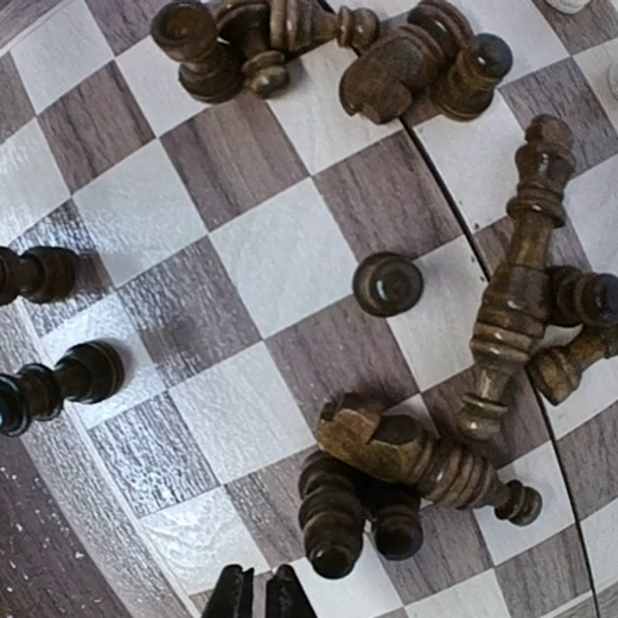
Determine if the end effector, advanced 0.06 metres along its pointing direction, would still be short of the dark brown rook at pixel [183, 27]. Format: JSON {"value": false}
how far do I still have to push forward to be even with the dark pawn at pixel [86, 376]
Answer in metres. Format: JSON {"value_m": 0.037}
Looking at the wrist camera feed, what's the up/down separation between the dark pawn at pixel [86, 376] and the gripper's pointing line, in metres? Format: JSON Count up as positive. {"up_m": 0.030}
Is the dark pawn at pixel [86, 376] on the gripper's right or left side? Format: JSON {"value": "left"}
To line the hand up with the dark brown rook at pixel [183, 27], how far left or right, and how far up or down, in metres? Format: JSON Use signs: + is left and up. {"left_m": 0.016, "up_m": 0.111}
